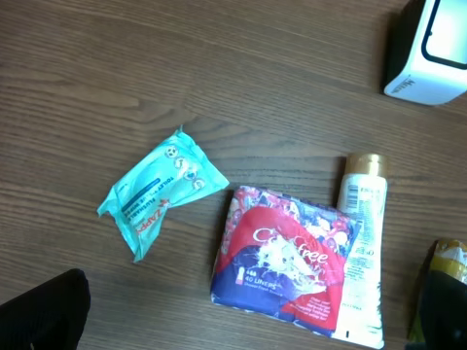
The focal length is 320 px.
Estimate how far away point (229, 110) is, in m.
0.37
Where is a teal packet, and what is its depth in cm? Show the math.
Location: (174, 178)
Endpoints: (118, 229), (205, 154)
Apparent size = sqrt((205 - 118)^2 + (229 - 154)^2) = 115 px
Actual size ≈ 12.2 cm
Distance = focal length * actual size / apparent size = 320 * 12.2 / 115 = 33.9 cm
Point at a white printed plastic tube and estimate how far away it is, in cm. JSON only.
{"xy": [365, 183], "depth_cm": 34.0}
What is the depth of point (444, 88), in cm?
37.2
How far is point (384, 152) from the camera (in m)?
0.40
